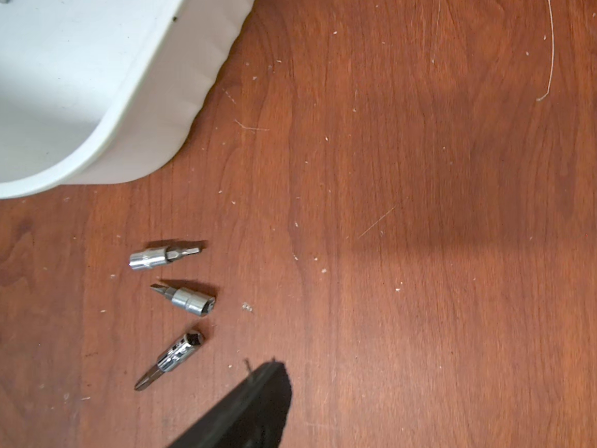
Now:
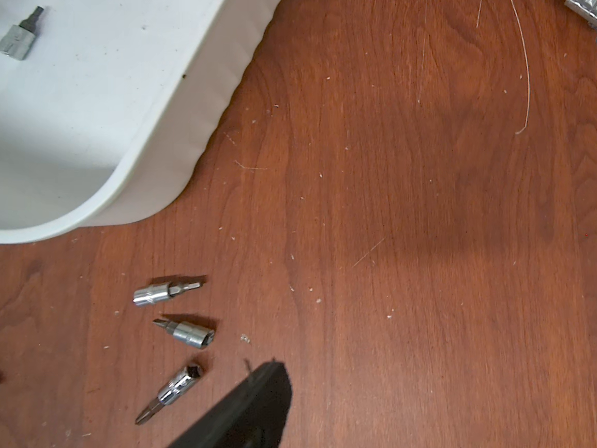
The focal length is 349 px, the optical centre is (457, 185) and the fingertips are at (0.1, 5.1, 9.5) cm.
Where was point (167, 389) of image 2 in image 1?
[167, 356]
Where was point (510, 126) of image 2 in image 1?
[531, 92]
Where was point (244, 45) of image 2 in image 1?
out of view
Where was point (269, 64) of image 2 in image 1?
[270, 14]
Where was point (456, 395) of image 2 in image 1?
[465, 371]
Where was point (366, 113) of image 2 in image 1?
[375, 72]
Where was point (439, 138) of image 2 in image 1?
[454, 102]
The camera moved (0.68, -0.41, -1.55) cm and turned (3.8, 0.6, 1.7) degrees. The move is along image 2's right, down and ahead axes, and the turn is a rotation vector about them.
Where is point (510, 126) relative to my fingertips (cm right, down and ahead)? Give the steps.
In image 1: (531, 92)
Lens distortion: small
Corrected for the turn = (531, 92) rotated by (-3.8, -0.6, -1.7) degrees = (524, 115)
Shift in x = 524 - 510 = 14 px
Pixels from centre = 524 - 457 = 67 px
Depth = (focal length × move right - pixels from centre × move ahead) / shift = (349 × 0.68 - 67 × (-1.55)) / 14 = (237.32 - (-103.85)) / 14 = 341.17 / 14 = 24.4 cm
Right of the camera ≈ 3.7 cm
Down from the camera ≈ -3.8 cm
Offset = (right, down, depth) - fingertips = (3.7, -3.8, 24.4) - (0.1, 5.1, 9.5) = (3.6, -8.9, 14.9) cm
Between the fingers? no
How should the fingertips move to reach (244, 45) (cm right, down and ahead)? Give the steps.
In image 1: out of view, so can't triangulate
Depth by eye ≈ 20.9 cm
Right of the camera ≈ -12.7 cm
Down from the camera ≈ -7.8 cm
Offset = (right, down, depth) - fingertips = (-12.7, -7.8, 20.9) - (0.1, 5.1, 9.5) = (-12.8, -12.9, 11.4) cm
Between the fingers? no
